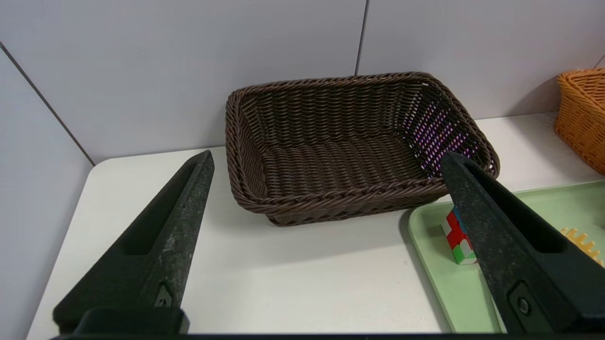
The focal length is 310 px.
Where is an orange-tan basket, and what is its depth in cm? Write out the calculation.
Position in the image: (580, 119)
Opposite edges: (579, 70), (579, 156)
Size in the image = 156 - 70 = 86 px
Actual size ≈ 13.8 cm
Distance from the camera = focal length · actual size / size in the image = 310 · 13.8 / 86 = 49.7 cm
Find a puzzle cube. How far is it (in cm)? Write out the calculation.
Position in the image: (452, 225)
Opposite edges: (448, 214), (467, 263)
Size in the image = √((467 - 448)² + (263 - 214)²) = 53 px
Actual size ≈ 5.9 cm
Distance from the camera = focal length · actual size / size in the image = 310 · 5.9 / 53 = 34.5 cm
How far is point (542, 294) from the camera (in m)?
0.07
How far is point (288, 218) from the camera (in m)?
0.37
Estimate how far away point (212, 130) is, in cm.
46.2
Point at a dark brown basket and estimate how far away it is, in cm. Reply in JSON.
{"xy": [339, 140], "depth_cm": 48.1}
